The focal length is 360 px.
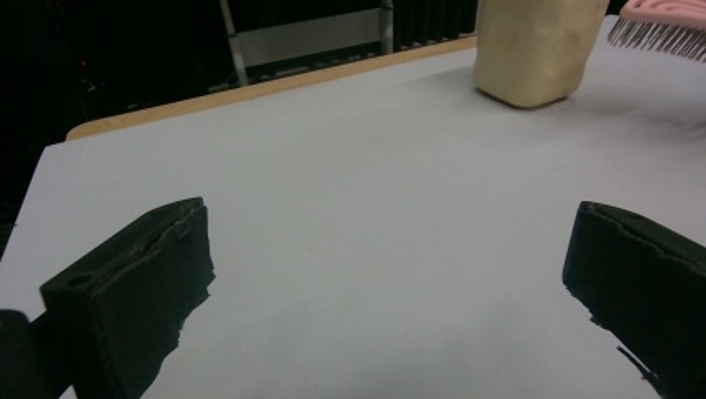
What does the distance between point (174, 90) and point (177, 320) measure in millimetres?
1739

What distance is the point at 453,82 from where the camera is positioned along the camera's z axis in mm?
408

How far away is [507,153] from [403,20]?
2.24 meters

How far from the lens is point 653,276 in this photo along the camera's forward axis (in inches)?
2.66

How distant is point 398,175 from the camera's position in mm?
272

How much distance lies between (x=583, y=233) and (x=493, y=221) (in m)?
0.15

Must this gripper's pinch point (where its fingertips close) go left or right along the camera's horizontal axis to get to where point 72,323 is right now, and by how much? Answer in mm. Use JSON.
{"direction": "left", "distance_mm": 52}

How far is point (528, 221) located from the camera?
226mm

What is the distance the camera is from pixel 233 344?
0.565 ft

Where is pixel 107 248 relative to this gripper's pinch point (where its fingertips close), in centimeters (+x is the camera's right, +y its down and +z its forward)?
(-5.4, 0.1, -4.9)

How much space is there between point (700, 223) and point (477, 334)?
16.6 cm

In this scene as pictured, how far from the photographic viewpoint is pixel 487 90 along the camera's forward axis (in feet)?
1.19

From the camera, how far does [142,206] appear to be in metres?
0.26

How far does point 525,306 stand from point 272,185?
0.18 m

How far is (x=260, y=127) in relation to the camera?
346 millimetres

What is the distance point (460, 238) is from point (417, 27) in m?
2.39

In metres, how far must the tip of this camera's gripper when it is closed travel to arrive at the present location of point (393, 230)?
0.12

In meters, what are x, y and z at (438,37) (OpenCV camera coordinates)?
(0.567, -1.080, 2.386)

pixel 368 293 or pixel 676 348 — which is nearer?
pixel 676 348

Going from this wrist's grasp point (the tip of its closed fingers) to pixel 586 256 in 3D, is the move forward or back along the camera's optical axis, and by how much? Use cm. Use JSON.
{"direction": "back", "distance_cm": 3.0}

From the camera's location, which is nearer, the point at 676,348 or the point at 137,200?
the point at 676,348

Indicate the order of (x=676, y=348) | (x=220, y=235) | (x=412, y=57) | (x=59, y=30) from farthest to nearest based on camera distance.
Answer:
(x=59, y=30), (x=412, y=57), (x=220, y=235), (x=676, y=348)

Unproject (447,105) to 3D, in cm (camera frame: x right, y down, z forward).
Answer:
(9.4, -9.5, 36.0)

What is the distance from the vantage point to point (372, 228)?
0.751 feet

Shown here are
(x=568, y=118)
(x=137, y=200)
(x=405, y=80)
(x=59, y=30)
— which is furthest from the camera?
(x=59, y=30)

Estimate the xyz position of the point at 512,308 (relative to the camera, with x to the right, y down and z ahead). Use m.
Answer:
(0.079, 0.054, 0.179)

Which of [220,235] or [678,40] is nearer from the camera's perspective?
[220,235]
